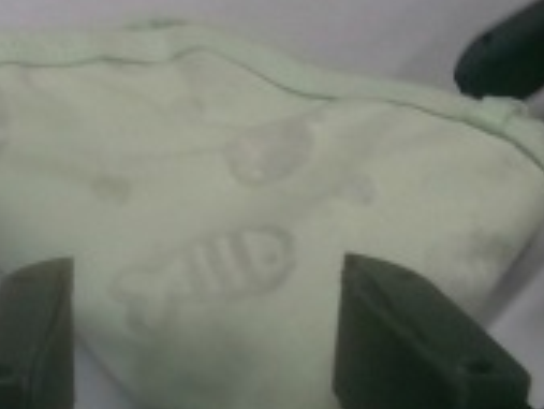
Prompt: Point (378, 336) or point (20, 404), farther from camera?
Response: Point (378, 336)

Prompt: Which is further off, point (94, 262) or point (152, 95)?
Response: Point (152, 95)

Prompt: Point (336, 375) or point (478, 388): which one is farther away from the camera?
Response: Point (336, 375)

